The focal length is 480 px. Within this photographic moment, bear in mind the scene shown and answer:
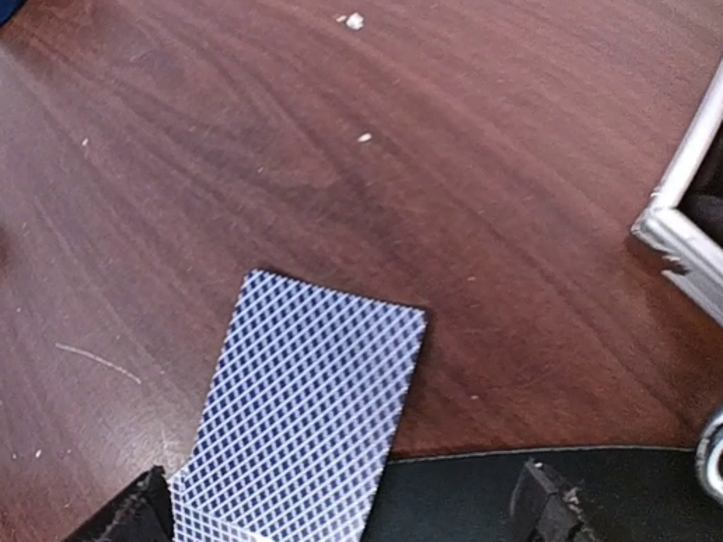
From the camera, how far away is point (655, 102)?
13.6cm

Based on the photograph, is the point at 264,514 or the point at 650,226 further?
the point at 264,514

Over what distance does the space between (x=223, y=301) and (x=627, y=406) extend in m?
0.14

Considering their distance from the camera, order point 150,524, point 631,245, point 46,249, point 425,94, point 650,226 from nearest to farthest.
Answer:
point 150,524, point 650,226, point 631,245, point 425,94, point 46,249

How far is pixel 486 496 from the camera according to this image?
0.13 metres

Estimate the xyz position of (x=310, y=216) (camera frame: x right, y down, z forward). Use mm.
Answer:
(-17, -19, 161)

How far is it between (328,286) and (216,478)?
76mm

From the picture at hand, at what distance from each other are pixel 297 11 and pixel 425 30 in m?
0.06

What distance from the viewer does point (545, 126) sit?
5.72 inches

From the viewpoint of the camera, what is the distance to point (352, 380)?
14.4 cm

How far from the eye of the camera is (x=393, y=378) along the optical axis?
5.53 inches

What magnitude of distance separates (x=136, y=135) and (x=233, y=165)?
5.9 centimetres

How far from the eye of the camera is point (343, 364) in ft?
0.48

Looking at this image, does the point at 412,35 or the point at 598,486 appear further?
the point at 412,35

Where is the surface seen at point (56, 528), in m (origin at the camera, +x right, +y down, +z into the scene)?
(-0.137, 0.121, 0.164)

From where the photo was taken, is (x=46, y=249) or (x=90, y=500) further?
(x=46, y=249)

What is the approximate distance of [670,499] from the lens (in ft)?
0.36

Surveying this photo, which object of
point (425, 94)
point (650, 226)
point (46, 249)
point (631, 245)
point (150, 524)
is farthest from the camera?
point (46, 249)

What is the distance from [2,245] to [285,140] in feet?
0.57

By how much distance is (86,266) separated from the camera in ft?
0.61

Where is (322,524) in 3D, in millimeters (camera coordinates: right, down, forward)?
(-11, 80, 134)

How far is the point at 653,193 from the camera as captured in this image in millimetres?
132

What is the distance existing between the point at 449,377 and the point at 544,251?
0.05 metres
